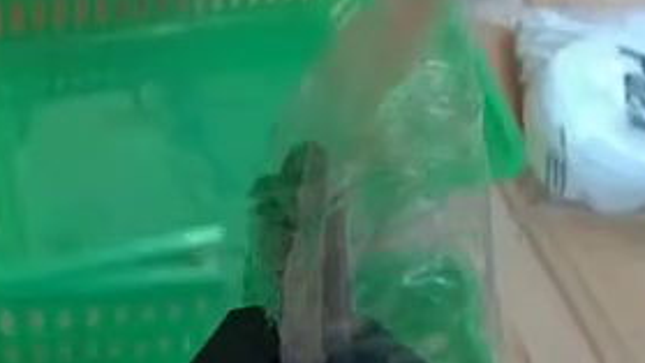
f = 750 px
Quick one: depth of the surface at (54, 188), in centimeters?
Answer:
I'd say 23.1 centimeters.
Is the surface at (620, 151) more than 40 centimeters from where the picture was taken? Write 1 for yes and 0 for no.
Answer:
0
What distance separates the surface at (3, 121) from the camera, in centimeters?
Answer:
Somewhere near 23.4 centimeters.
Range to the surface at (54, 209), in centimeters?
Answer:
Looks like 22.9 centimeters.
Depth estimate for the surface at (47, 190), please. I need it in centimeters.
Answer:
Around 23.0 centimeters.
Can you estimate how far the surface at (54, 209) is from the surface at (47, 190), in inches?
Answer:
About 0.3 inches apart.
